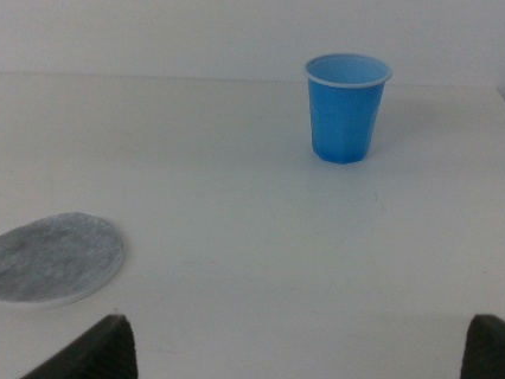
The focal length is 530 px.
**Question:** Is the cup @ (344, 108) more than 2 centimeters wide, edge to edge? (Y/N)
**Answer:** Y

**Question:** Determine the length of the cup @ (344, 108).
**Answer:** The span of the cup @ (344, 108) along its longest direction is 93 millimeters.

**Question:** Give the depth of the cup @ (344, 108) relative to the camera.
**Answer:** The range from the camera to the cup @ (344, 108) is 424 millimeters.

